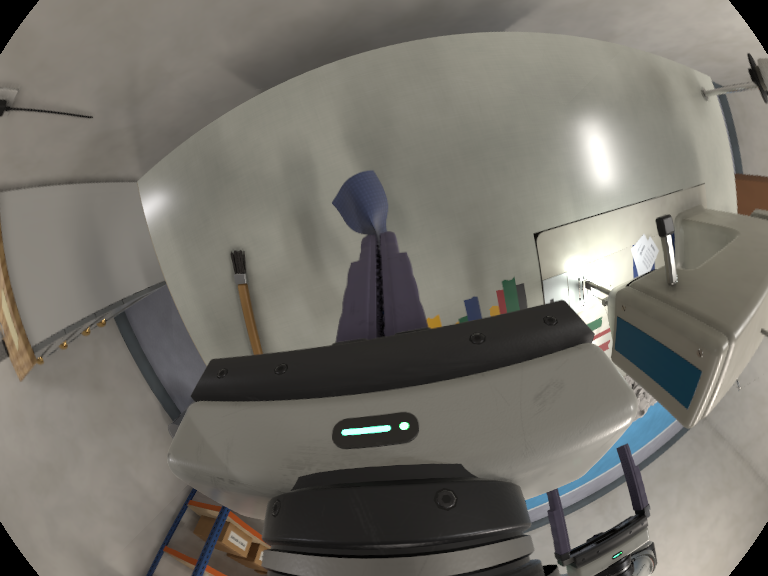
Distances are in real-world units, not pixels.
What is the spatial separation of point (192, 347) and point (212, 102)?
1.20 m

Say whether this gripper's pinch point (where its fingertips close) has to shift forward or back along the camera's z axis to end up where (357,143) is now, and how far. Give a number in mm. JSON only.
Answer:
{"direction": "forward", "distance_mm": 42}

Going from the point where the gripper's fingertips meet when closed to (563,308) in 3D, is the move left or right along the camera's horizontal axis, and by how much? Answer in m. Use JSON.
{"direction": "right", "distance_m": 0.059}

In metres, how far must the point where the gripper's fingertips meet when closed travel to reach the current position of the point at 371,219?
0.03

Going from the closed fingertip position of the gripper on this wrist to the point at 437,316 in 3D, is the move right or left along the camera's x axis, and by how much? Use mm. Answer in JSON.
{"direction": "right", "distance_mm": 63}

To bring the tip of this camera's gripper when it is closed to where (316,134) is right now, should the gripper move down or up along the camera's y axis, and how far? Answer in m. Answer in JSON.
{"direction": "up", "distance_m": 0.129}

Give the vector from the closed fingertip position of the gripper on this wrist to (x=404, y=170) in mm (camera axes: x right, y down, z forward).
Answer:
(23, -88, 50)

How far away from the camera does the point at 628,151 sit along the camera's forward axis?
23.0 cm

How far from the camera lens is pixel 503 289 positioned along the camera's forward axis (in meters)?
0.29

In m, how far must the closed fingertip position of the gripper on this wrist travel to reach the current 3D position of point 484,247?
0.13

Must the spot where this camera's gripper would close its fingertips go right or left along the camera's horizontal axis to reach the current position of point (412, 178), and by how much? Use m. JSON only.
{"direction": "right", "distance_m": 0.031}

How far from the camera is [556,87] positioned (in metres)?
0.22

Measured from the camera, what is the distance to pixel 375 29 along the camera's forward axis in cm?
56.3

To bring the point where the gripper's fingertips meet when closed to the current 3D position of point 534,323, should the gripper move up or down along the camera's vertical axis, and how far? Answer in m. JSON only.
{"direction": "down", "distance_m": 0.041}

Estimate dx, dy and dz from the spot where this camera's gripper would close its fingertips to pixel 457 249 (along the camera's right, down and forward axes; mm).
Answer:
(80, -10, 72)

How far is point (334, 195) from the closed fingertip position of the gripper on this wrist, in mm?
99

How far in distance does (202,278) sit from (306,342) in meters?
0.16

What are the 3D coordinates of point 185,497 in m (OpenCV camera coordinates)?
(-1.290, 1.362, 1.037)

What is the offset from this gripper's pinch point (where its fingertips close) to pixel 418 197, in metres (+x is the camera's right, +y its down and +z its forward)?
(0.037, -0.061, 0.057)

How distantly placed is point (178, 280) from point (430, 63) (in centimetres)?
40.8
